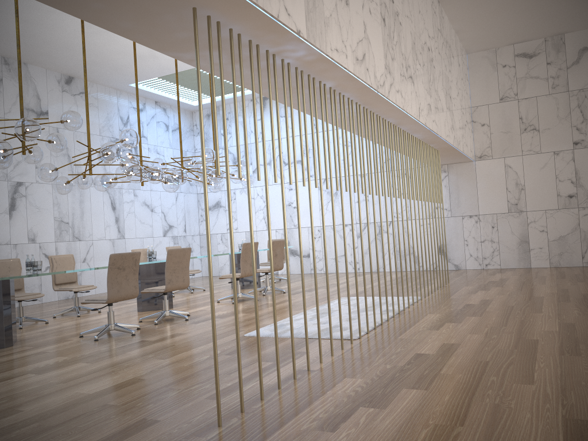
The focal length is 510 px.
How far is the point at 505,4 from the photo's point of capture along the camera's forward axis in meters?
9.25

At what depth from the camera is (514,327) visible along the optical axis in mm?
5148

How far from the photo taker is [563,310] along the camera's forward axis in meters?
5.89

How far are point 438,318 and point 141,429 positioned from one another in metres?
3.89

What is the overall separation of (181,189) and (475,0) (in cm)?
916

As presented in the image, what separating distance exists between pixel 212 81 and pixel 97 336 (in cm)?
398

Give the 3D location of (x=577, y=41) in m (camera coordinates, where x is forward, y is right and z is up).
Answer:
(10.81, 6.03, 3.81)

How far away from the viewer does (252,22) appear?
3384 mm

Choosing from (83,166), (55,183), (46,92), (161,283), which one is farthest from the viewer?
(83,166)

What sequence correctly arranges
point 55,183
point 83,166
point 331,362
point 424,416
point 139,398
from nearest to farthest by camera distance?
point 424,416, point 139,398, point 331,362, point 55,183, point 83,166

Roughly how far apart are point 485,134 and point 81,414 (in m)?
10.6

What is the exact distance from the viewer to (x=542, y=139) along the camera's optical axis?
438 inches

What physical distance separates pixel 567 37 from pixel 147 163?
30.0 ft

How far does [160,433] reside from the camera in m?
2.89

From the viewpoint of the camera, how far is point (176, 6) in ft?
10.1

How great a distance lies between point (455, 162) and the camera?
1184cm

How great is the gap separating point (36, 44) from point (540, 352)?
988cm

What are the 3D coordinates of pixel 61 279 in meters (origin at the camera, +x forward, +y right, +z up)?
(8.43, -3.85, -0.97)

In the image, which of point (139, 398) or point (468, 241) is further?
point (468, 241)

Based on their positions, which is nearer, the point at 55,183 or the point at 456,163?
the point at 55,183

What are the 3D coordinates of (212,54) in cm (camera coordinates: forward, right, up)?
(312, -50, 101)

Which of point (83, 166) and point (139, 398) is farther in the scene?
point (83, 166)

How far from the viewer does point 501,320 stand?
5.55 meters
